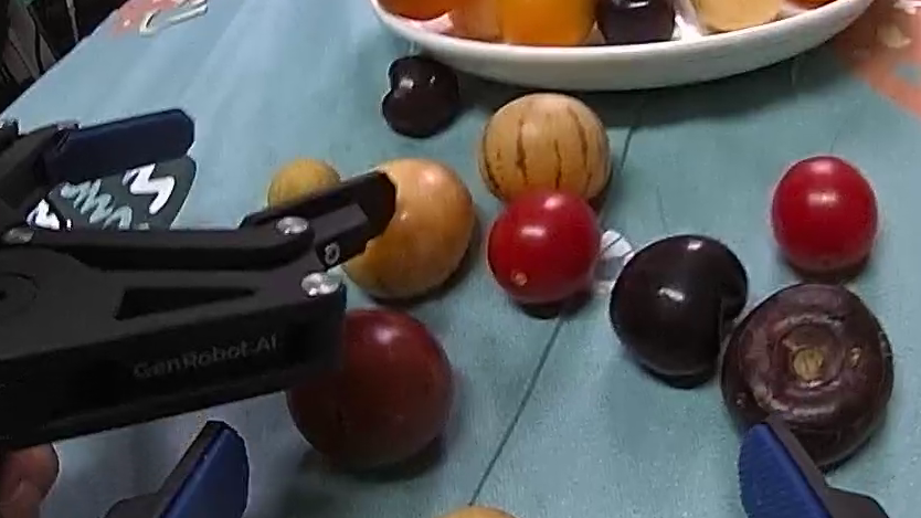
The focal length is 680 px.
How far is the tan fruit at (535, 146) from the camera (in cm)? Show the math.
True size ~ 3.9 cm
Edges: (479, 146), (609, 146)
Apparent size = 609 - 479 = 130 px
Distance from the camera = focal length * true size / apparent size = 680 * 3.9 / 130 = 20.4 cm
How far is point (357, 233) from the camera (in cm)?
16.2
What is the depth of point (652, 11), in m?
0.24
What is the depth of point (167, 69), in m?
0.40
